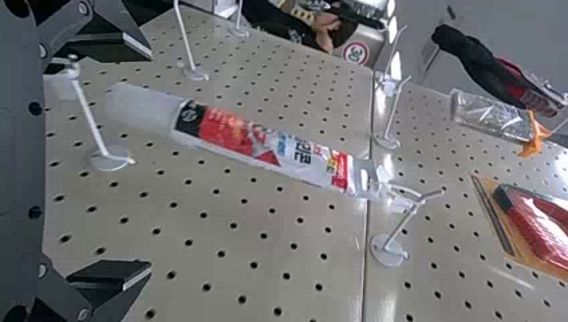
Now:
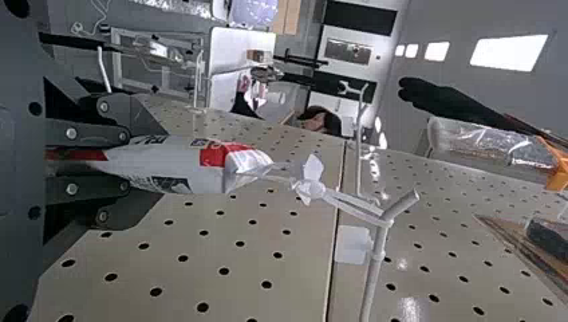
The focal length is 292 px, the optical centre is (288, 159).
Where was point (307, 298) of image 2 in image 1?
[354, 237]
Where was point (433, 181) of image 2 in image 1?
[444, 130]
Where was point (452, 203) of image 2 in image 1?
[455, 156]
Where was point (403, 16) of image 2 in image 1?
out of view
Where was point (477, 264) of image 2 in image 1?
[463, 213]
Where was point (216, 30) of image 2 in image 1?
out of view
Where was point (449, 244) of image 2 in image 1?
[446, 197]
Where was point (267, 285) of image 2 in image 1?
[327, 230]
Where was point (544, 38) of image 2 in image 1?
out of view
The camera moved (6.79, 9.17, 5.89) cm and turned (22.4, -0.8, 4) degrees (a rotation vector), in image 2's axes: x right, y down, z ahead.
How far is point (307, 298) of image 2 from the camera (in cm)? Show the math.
Same point in image 1: (354, 237)
Lens distortion: small
With the camera's turn undone = (354, 237) rotated by (-22.4, 0.8, -4) degrees = (384, 376)
Parallax in y = 376 - 298 = 78 px
Pixels from centre = 376 - 159 = 217 px
Depth = (focal length × move down - pixels from centre × move ahead) / parallax = (292 × 9.17 - 217 × 5.89) / 78 = (2677.64 - 1278.13) / 78 = 1399.51 / 78 = 17.9 cm
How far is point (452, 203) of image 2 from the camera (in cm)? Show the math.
Same point in image 1: (455, 156)
Lens distortion: small
With the camera's turn undone = (455, 156) rotated by (-22.4, 0.8, -4) degrees = (476, 263)
Parallax in y = 263 - 203 = 60 px
Pixels from centre = 263 - 159 = 104 px
Depth = (focal length × move down - pixels from centre × move ahead) / parallax = (292 × 9.17 - 104 × 5.89) / 60 = (2677.64 - 612.56) / 60 = 2065.08 / 60 = 34.4 cm
